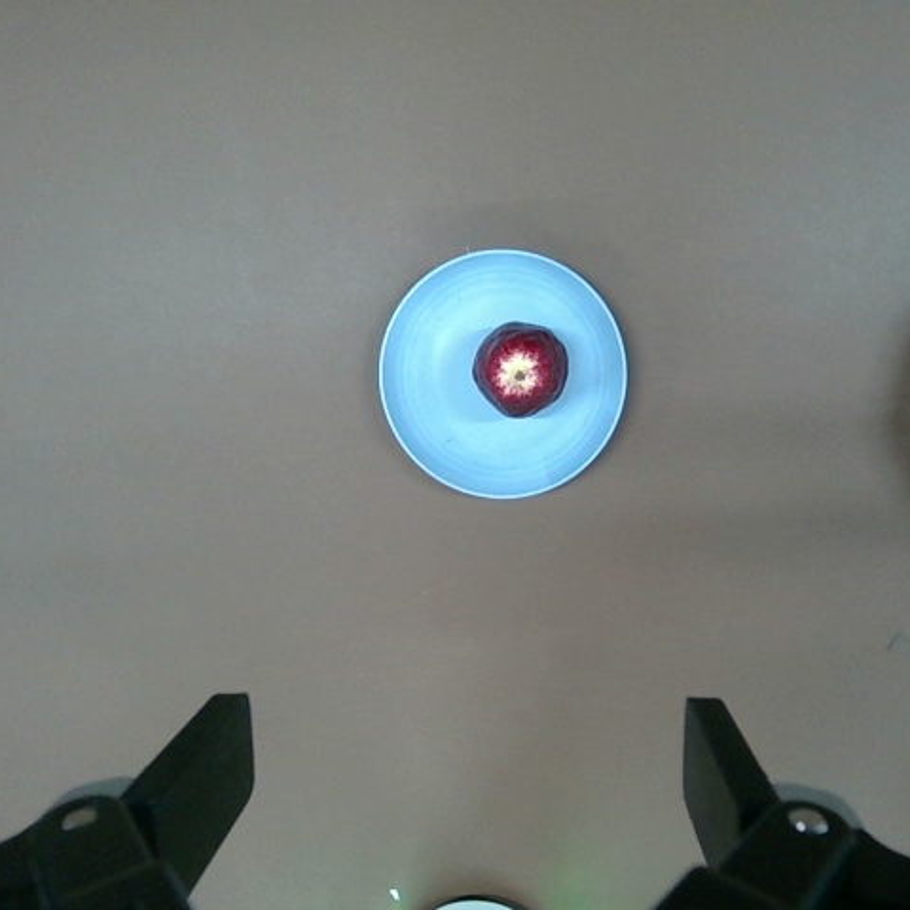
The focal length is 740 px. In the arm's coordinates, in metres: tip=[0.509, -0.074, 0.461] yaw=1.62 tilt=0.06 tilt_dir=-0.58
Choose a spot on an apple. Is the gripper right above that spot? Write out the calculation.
Apple: pixel (522, 366)
Going straight down, the gripper lands at: (520, 465)
Offset right in the picture ~ 0.005 m
Offset up in the picture ~ 0.082 m
Picture right, in the arm's axes = (cos(yaw), sin(yaw)) = (cos(1.62), sin(1.62)) = (-0.049, 0.999)
Picture up, in the arm's axes = (-sin(yaw), cos(yaw)) = (-0.999, -0.049)
Move = offset right * picture right + offset up * picture up = 0.005 * (-0.049, 0.999) + 0.082 * (-0.999, -0.049) = (-0.082, 0.001) m
Goal = tip + move = (0.509, -0.074) + (-0.082, 0.001) = (0.427, -0.073) m
Distance to move = sqrt((-0.082)**2 + 0.001**2) = 0.082 m
Lined up (within 0.02 m)? 0.082 >= 0.02, so no
